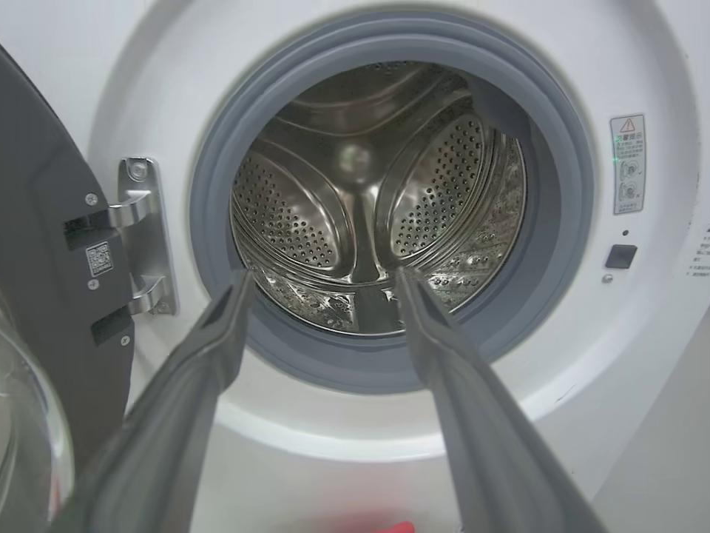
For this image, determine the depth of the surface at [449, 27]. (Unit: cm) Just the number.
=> 24.3
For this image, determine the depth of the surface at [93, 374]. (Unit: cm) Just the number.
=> 25.0
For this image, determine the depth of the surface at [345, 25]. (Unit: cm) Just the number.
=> 24.2
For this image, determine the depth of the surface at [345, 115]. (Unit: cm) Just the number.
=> 61.9
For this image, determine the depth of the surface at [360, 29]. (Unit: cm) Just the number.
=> 24.2
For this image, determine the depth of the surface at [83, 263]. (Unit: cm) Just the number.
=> 22.7
